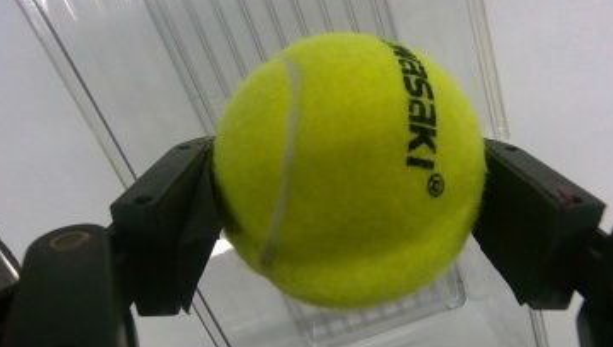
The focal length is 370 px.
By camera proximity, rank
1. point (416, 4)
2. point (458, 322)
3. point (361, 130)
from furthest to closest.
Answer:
point (458, 322) → point (416, 4) → point (361, 130)

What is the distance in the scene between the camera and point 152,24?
0.154m

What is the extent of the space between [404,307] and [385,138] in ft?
0.510

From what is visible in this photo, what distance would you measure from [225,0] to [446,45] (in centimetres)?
9.4

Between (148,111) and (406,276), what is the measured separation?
0.133 m

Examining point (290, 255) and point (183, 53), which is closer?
point (290, 255)

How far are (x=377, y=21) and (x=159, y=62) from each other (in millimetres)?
92

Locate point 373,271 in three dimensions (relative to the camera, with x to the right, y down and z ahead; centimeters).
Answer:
(1.4, 2.1, 7.7)

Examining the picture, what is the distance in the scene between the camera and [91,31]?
155 millimetres

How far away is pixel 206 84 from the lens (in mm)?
161

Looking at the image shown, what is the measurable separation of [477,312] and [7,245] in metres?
0.243

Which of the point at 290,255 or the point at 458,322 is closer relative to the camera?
the point at 290,255

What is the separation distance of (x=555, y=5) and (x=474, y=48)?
3.8cm

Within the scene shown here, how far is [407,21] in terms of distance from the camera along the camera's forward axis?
155mm

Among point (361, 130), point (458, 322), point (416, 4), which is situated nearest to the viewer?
point (361, 130)

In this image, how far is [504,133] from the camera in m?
0.169

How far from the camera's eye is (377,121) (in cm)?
6.5

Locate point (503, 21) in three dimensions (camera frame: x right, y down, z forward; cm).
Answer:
(8.4, -6.5, 15.5)

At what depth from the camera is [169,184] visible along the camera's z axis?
7.9 cm

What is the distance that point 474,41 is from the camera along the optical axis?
15.7 cm

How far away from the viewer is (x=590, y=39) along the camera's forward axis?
0.158 metres

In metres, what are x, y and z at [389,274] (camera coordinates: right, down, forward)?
(0.018, 0.022, 0.078)

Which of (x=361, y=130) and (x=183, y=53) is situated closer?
(x=361, y=130)
